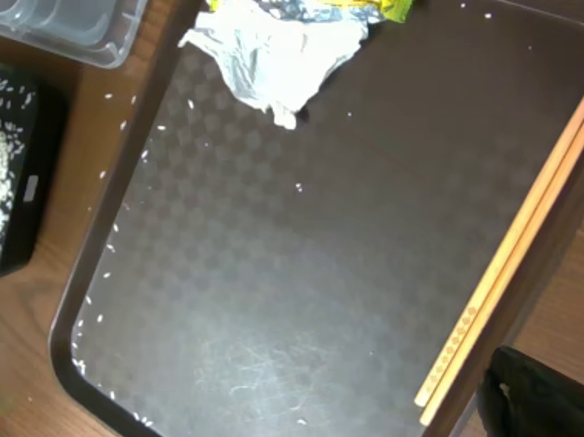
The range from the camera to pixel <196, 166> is 14.8 inches.
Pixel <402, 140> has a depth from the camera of 13.3 inches.
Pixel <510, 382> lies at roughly 3.5 inches from the camera.
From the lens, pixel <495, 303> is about 12.9 inches away.
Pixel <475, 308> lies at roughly 13.0 inches from the camera.
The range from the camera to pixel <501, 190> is 12.8 inches.
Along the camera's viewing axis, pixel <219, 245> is 14.7 inches out.
